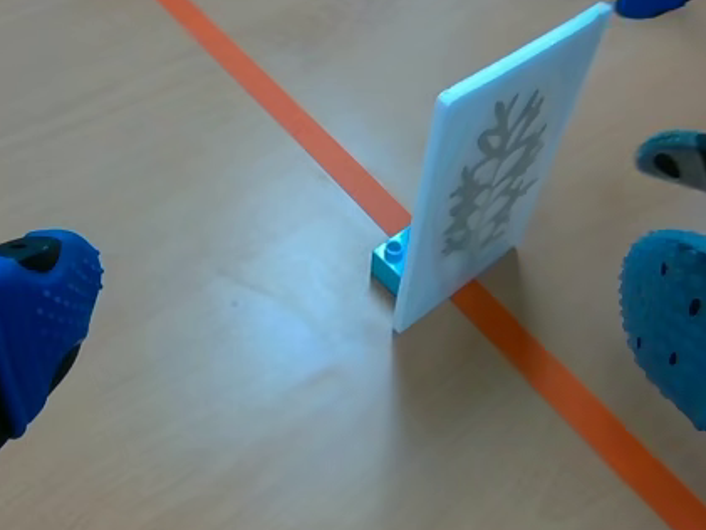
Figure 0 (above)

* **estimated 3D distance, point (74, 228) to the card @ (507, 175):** 23 cm
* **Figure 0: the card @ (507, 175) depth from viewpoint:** 29 cm
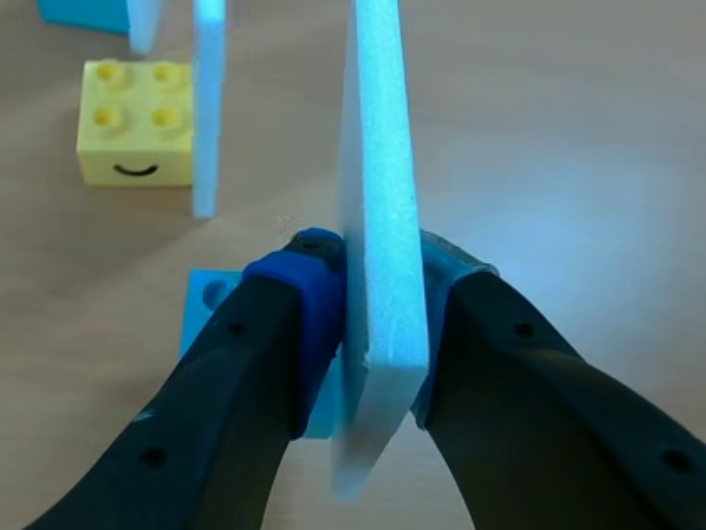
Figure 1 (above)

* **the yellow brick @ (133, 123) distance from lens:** 17 cm
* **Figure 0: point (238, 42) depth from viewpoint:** 44 cm
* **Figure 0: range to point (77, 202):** 36 cm
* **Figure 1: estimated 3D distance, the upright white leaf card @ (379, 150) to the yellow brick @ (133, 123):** 10 cm
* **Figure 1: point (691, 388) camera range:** 21 cm
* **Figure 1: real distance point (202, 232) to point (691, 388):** 15 cm
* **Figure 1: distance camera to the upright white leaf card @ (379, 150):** 9 cm
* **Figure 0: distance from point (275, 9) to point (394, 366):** 28 cm
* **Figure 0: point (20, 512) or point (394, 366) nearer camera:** point (20, 512)
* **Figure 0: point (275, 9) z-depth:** 46 cm
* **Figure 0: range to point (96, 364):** 31 cm
